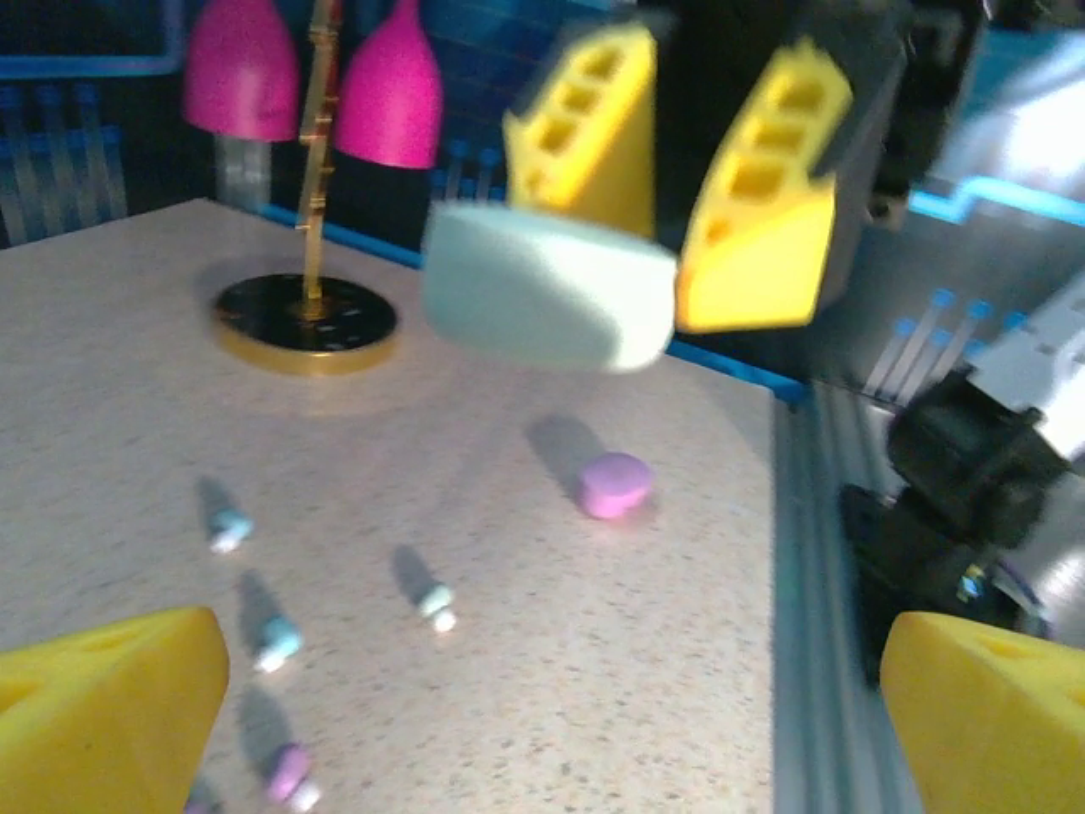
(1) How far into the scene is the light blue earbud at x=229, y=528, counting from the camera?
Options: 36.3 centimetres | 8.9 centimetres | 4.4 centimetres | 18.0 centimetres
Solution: 36.3 centimetres
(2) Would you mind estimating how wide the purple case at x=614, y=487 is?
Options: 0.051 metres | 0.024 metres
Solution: 0.051 metres
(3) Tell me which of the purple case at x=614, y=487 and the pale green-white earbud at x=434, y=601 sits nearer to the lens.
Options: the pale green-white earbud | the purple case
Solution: the pale green-white earbud
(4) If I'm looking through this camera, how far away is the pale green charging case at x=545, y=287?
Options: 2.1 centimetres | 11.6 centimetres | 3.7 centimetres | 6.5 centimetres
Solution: 11.6 centimetres
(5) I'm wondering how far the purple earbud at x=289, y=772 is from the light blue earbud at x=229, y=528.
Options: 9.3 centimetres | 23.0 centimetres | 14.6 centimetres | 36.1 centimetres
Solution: 14.6 centimetres
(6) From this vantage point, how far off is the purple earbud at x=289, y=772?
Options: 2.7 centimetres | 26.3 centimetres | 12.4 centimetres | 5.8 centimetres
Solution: 26.3 centimetres
